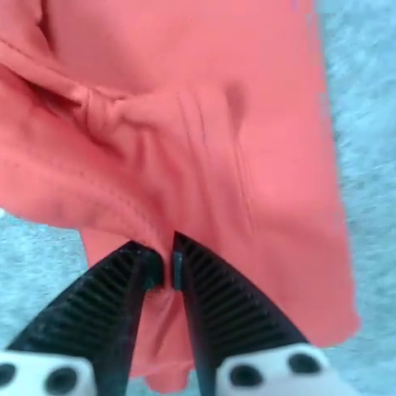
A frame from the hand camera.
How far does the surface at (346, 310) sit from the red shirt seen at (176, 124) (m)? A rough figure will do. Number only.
0.12
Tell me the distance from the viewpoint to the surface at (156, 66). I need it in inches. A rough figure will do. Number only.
5
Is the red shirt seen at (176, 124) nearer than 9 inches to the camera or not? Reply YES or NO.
YES
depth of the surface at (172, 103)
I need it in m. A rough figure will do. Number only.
0.14
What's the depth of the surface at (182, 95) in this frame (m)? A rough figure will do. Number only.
0.14
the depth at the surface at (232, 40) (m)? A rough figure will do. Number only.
0.13
